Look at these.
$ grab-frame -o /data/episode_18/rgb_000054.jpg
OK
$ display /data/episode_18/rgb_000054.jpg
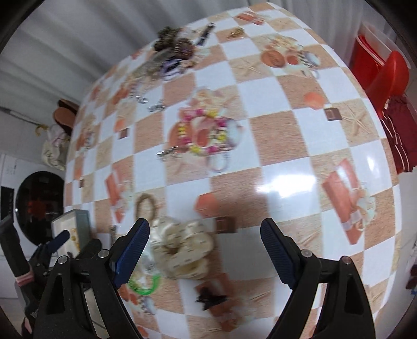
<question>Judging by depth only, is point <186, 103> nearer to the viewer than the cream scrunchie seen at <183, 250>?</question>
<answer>nope</answer>
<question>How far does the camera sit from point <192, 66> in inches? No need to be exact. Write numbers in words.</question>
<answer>ten inches</answer>
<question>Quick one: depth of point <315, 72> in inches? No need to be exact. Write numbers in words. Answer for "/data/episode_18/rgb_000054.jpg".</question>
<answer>seven inches</answer>
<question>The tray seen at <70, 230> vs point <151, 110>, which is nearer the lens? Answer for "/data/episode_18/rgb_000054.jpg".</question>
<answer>point <151, 110></answer>
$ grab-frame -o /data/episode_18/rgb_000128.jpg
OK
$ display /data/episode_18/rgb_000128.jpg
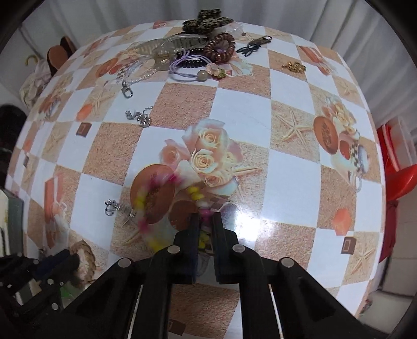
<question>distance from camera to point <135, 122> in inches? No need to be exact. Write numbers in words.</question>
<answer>six inches</answer>
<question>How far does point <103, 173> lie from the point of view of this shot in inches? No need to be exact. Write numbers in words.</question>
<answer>six inches</answer>
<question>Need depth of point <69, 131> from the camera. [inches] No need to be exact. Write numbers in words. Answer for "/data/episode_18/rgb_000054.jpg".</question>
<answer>twenty-five inches</answer>
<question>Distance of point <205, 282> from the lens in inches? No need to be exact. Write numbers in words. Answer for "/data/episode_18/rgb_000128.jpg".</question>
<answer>five inches</answer>
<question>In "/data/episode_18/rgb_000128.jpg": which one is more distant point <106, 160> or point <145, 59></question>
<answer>point <145, 59></answer>
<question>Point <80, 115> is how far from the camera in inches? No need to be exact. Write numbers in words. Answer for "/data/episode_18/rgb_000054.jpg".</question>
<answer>sixteen inches</answer>
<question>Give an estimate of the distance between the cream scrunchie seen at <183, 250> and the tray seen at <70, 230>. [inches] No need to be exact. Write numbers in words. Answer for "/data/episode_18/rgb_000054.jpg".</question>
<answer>fifteen inches</answer>
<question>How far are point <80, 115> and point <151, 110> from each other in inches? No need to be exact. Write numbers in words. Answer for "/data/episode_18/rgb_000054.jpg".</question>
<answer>fourteen inches</answer>
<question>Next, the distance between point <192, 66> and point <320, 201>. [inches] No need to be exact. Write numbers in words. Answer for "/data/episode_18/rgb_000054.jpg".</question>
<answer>twelve inches</answer>
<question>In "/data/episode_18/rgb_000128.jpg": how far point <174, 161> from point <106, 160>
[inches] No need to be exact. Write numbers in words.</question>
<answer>three inches</answer>
